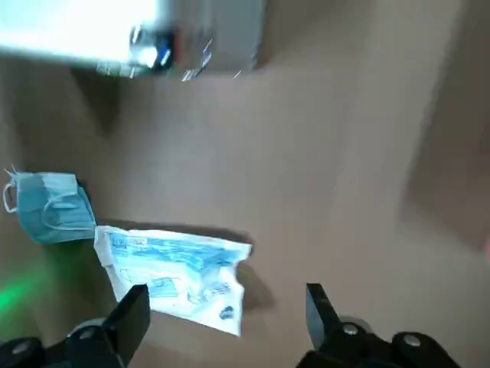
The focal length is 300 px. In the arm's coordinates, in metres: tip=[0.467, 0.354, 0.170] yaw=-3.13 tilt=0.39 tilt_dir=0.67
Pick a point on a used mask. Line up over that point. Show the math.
Used mask: pixel (53, 210)
Spot straight below the gripper: (289, 182)
Offset right in the picture ≈ -0.319 m
Offset up in the picture ≈ -0.063 m
Picture right, in the arm's axes = (cos(yaw), sin(yaw)) = (cos(-3.13), sin(-3.13)) = (-1.000, -0.012)
Picture up, in the arm's axes = (-sin(yaw), cos(yaw)) = (0.012, -1.000)
Move = offset right × picture right + offset up × picture up = -0.319 × (-1.000, -0.012) + (-0.063) × (0.012, -1.000) = (0.318, 0.067) m
Goal = tip + move = (0.467, 0.354) + (0.318, 0.067) = (0.785, 0.421) m
Length of the move = √(0.318² + 0.067²) = 0.325 m
Lined up before the move (within 0.02 m)? 0.325 ≥ 0.02, so no
